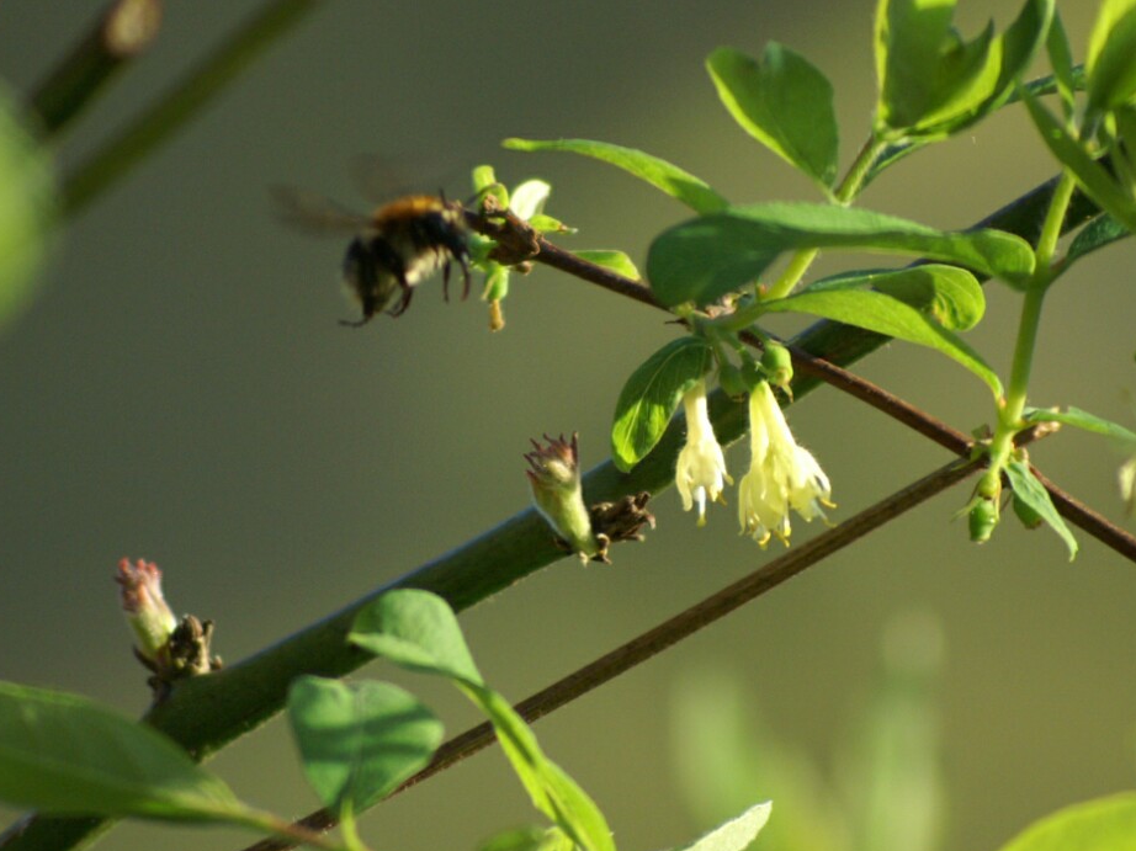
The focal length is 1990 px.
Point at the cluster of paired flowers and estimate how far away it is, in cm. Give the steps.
Pixel: (766, 474)
Endpoints: (681, 405), (823, 519)
Span in pixels = sqrt((823 - 681)**2 + (519 - 405)**2) = 182 px
Physical span ~ 1.9 cm
Distance = focal length * physical span / span in pixels = 1990 * 1.9 / 182 = 20.8 cm
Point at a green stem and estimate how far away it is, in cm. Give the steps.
Pixel: (1028, 334)
Endpoints: (992, 490), (1065, 173)
Span in pixels = sqrt((1065 - 992)**2 + (490 - 173)**2) = 325 px
Physical span ~ 3.1 cm
Distance = focal length * physical span / span in pixels = 1990 * 3.1 / 325 = 19.0 cm
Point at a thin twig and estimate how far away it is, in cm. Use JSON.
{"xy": [669, 629], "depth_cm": 20.2}
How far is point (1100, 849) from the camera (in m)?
0.146
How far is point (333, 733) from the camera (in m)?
0.163
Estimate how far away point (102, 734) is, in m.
0.151
